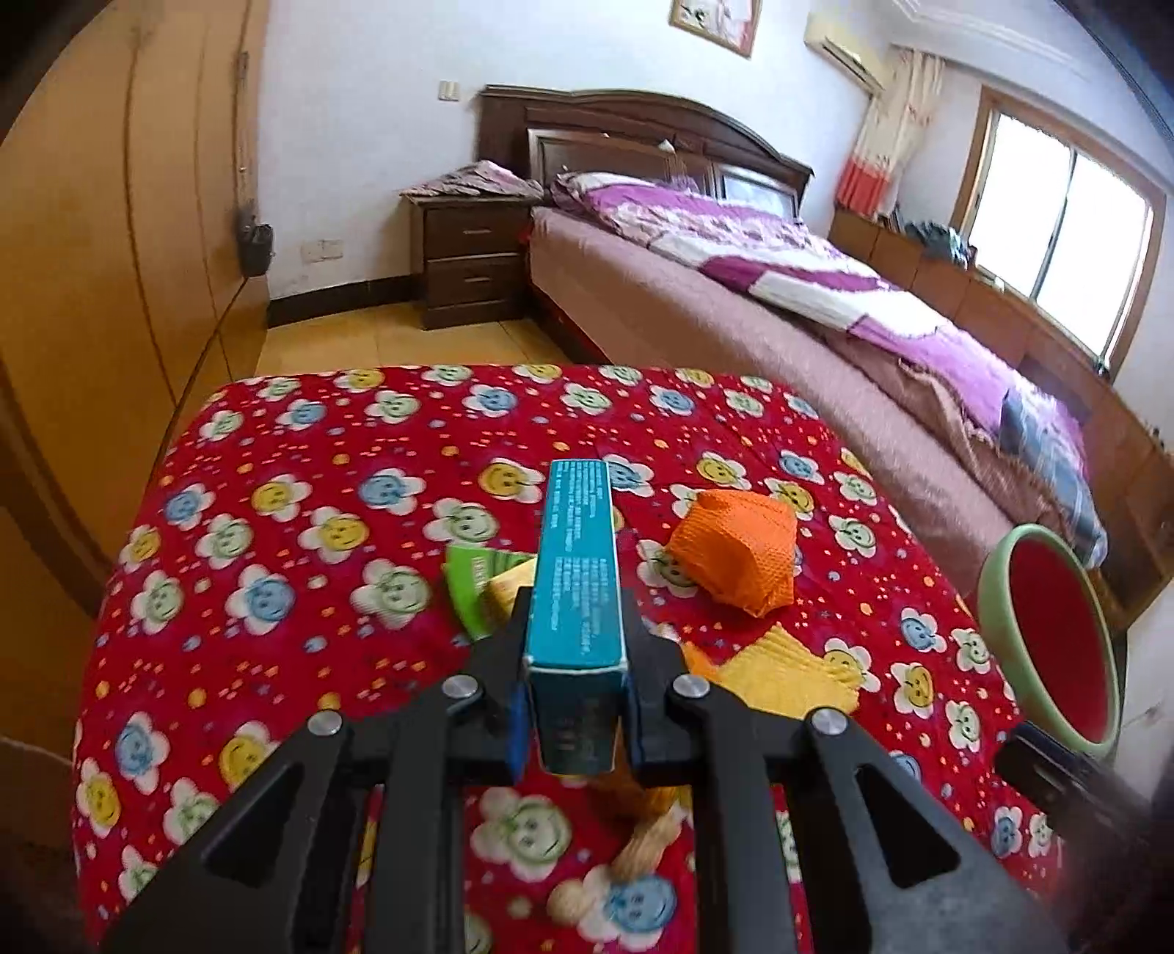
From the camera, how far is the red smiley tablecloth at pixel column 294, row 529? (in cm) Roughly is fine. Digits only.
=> 22
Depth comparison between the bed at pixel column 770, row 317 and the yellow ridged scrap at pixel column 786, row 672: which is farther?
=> bed
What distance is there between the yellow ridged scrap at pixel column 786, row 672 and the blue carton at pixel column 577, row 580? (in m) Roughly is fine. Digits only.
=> 0.13
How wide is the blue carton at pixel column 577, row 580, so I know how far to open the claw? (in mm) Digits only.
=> 19
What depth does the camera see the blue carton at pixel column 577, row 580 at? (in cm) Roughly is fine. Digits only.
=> 10
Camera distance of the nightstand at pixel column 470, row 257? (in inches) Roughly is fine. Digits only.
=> 58
